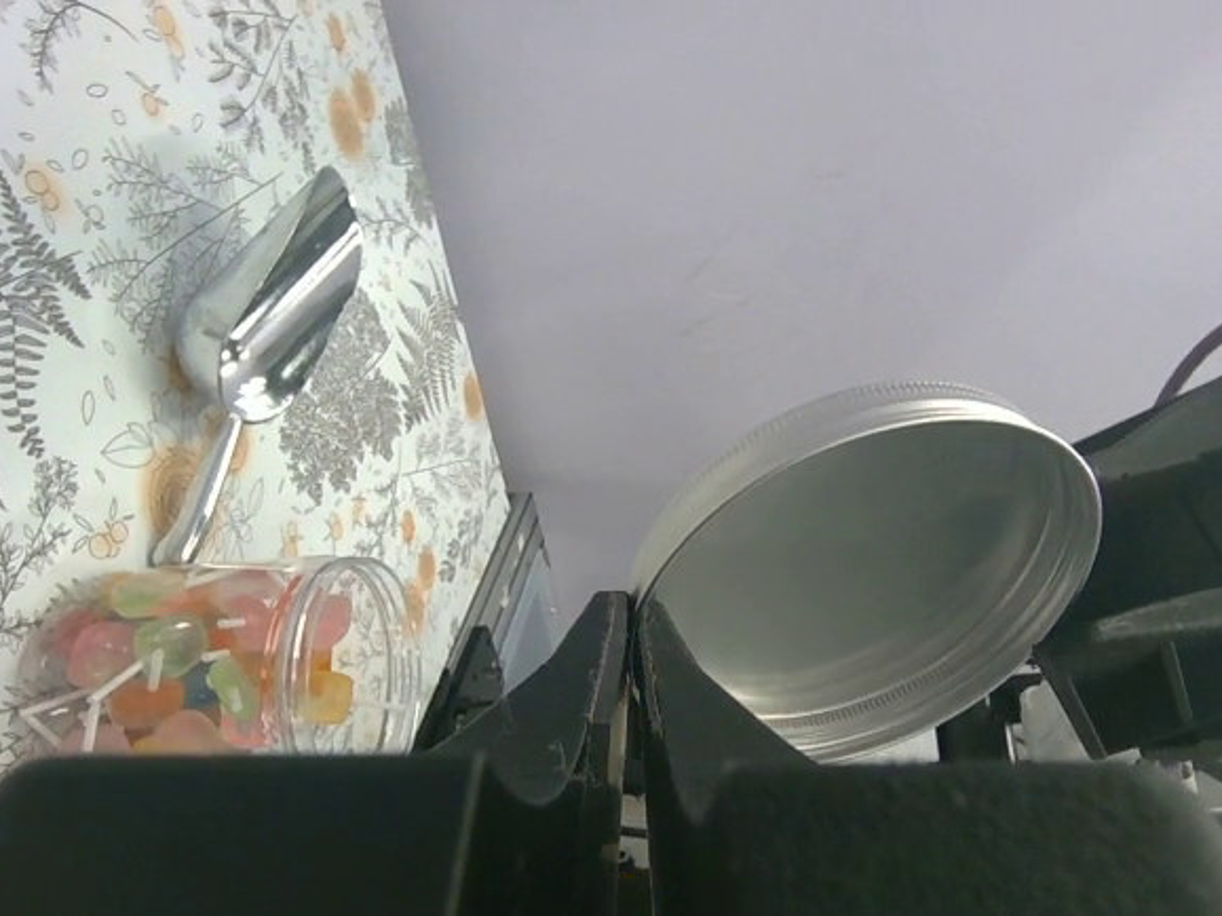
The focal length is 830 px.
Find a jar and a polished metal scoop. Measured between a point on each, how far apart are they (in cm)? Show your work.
Jar: at (288, 655), depth ≈ 25.6 cm
Polished metal scoop: at (252, 336), depth ≈ 32.7 cm
Offset across the image ≈ 12.3 cm
Depth offset = 32.7 - 25.6 = 7.1 cm
Distance = sqrt(offset across the image^2 + depth offset^2) = sqrt(12.3^2 + 7.1^2) = 14.2 cm
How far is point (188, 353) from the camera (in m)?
0.322
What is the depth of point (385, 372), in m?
0.529
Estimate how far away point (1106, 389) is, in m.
0.702
